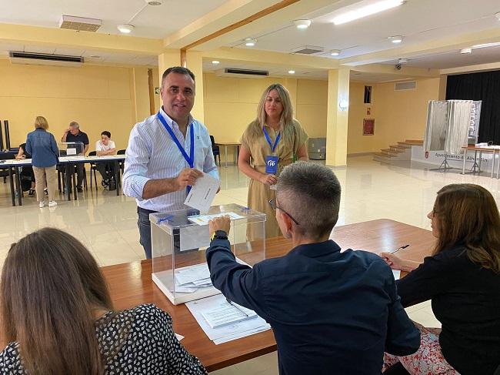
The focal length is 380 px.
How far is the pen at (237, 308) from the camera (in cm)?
149.0
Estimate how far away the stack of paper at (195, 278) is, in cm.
163.4
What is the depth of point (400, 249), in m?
2.166
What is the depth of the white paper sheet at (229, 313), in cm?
143.1
